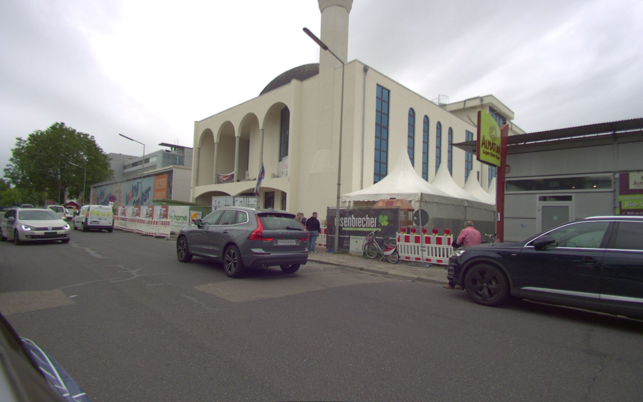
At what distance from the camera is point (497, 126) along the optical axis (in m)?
12.2

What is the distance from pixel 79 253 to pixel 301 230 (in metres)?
8.42

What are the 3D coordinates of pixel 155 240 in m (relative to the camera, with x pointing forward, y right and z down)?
(18.35, -8.83, 2.18)

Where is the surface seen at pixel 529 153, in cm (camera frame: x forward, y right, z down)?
(1404, 894, -189)

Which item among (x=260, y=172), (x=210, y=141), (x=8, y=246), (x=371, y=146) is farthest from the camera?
(x=210, y=141)

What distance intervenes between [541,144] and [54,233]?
66.4ft

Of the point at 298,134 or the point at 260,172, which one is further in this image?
the point at 260,172

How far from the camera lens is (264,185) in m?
28.1

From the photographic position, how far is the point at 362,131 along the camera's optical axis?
22.5m

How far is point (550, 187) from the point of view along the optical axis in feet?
44.1

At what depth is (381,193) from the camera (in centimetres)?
1751

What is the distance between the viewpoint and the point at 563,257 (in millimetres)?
5407

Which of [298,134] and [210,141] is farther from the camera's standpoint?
[210,141]

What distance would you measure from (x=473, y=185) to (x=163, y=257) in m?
23.2

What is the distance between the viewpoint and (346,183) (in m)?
22.0

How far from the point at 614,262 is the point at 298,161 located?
2192cm

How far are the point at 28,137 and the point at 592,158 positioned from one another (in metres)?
96.4

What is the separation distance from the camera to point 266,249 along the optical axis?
6919 millimetres

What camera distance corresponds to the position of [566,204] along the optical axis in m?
13.0

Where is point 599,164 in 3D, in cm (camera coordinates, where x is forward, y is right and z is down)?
(1239, 1049, -127)

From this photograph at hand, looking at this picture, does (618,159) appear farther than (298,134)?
No

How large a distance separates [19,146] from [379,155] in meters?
90.8

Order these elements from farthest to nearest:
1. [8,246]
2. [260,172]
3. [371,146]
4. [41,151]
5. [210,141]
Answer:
[41,151] → [210,141] → [260,172] → [371,146] → [8,246]
